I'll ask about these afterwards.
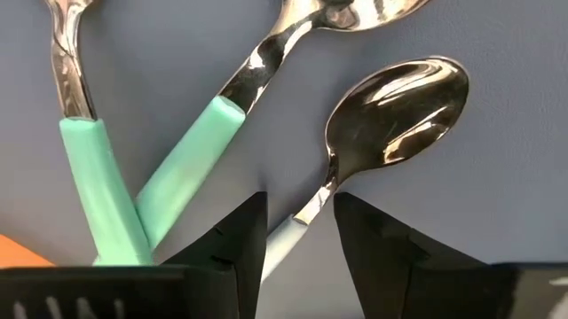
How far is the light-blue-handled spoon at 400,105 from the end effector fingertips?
49 millimetres away.
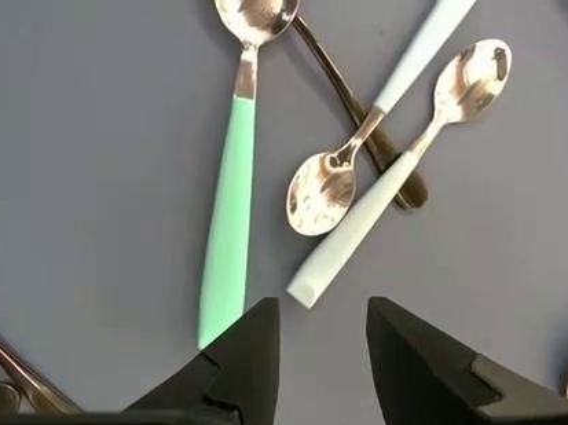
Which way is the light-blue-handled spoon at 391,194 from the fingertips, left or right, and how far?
36 millimetres right, more or less.
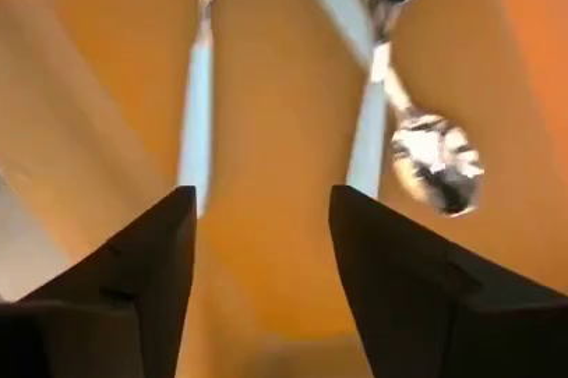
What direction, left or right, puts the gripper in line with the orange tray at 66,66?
Easy: left.
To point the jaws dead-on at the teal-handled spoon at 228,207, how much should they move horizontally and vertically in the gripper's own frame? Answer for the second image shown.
40 millimetres left and 3 millimetres up, roughly.
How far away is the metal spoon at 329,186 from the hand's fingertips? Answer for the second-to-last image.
approx 113 millimetres
